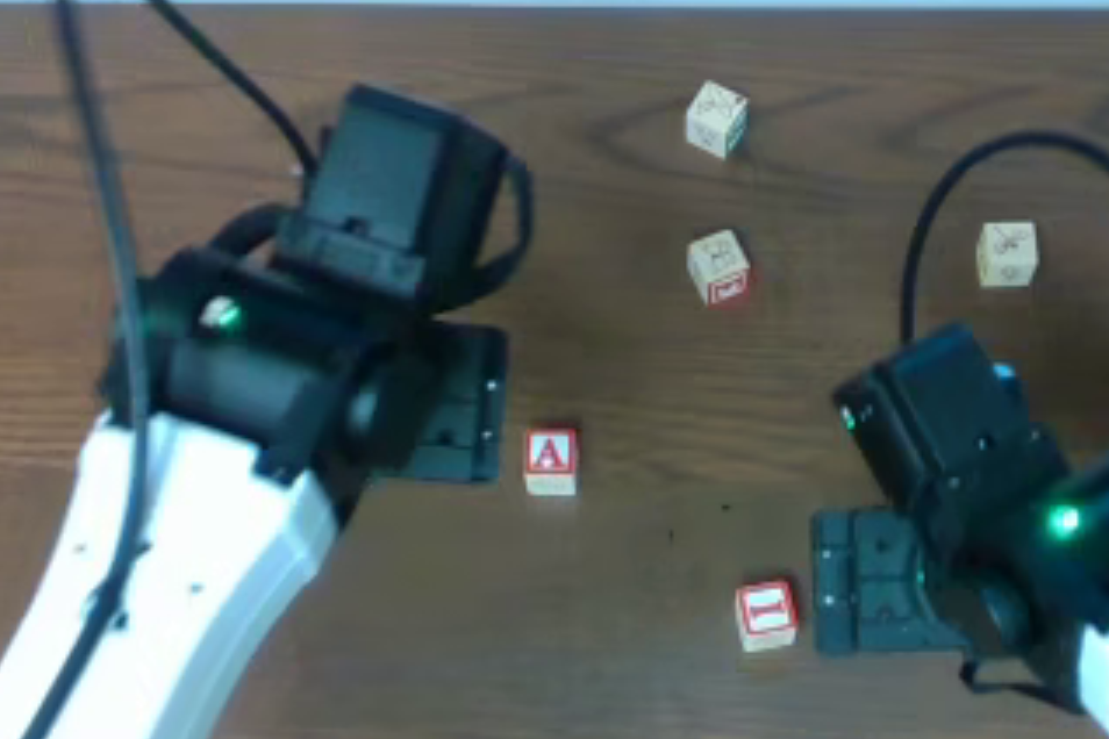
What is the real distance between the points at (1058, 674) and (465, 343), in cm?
27.3
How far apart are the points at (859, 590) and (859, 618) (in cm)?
1.2
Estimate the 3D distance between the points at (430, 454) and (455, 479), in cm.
1.4
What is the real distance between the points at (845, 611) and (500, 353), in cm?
19.8
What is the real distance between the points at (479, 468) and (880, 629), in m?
0.191
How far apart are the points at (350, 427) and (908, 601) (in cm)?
31.4
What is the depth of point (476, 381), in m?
0.652
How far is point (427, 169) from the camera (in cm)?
51.6
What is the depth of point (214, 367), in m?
0.459
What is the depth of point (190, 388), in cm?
45.6
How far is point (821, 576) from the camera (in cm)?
73.0
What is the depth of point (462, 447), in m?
0.654
